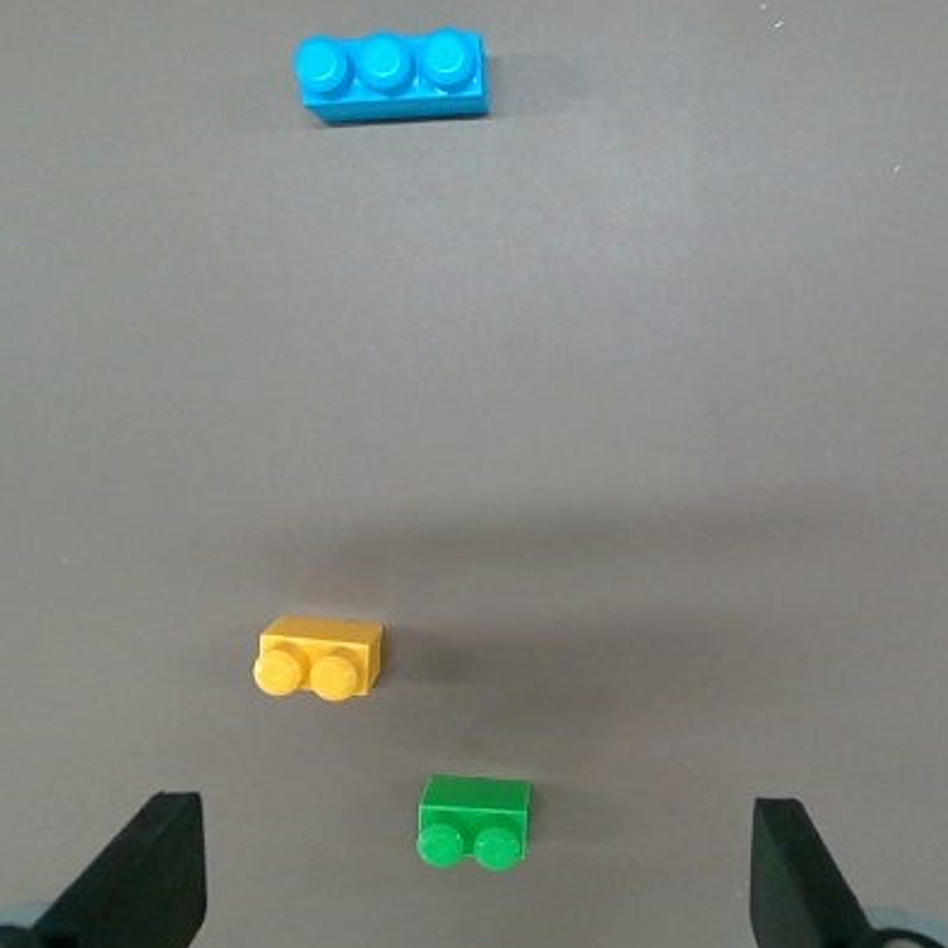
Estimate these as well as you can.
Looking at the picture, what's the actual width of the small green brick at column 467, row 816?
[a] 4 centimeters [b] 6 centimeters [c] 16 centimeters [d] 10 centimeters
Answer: [b] 6 centimeters
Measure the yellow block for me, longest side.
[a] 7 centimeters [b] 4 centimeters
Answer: [a] 7 centimeters
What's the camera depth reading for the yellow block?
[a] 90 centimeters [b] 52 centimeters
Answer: [b] 52 centimeters
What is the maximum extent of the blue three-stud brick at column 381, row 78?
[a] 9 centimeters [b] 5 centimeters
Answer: [a] 9 centimeters
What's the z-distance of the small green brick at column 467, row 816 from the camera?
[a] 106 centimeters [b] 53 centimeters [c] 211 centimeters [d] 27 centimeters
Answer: [b] 53 centimeters
